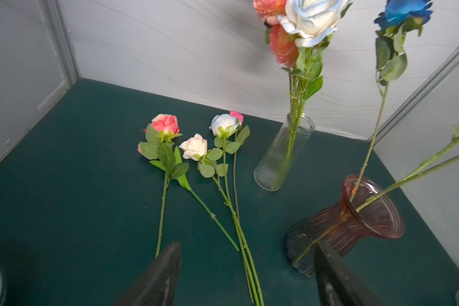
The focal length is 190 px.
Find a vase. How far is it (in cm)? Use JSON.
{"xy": [340, 225], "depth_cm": 29.3}
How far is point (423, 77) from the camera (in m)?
0.688
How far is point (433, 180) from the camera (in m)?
0.654
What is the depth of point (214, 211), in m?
0.428
